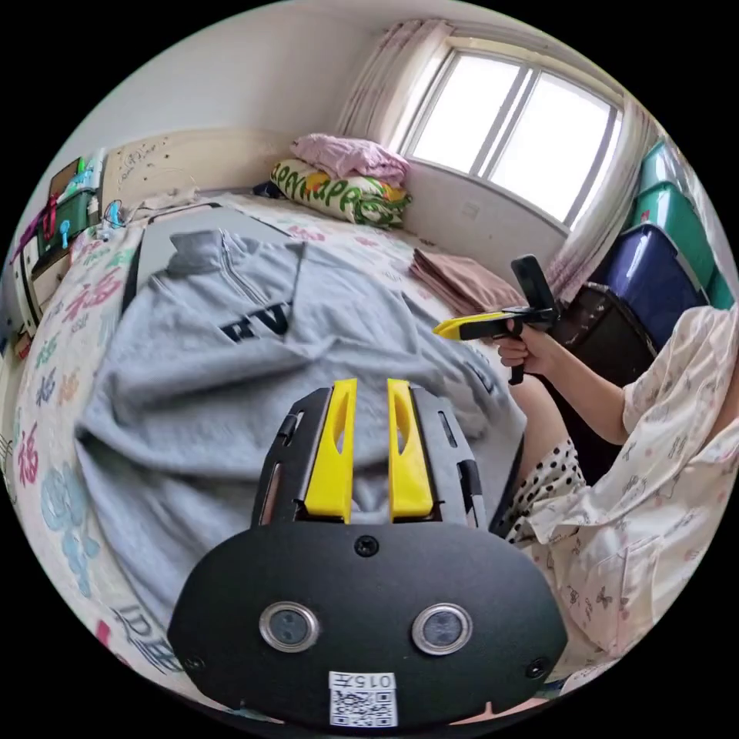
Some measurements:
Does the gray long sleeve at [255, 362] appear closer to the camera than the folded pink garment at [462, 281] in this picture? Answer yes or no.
yes
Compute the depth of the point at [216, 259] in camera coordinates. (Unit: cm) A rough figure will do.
about 32 centimeters
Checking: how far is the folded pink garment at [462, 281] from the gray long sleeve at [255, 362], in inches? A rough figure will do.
about 24 inches
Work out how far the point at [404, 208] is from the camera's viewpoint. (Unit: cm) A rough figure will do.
about 123 centimeters
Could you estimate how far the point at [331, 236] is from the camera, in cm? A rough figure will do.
about 70 centimeters
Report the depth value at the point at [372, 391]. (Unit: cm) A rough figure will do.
about 26 centimeters
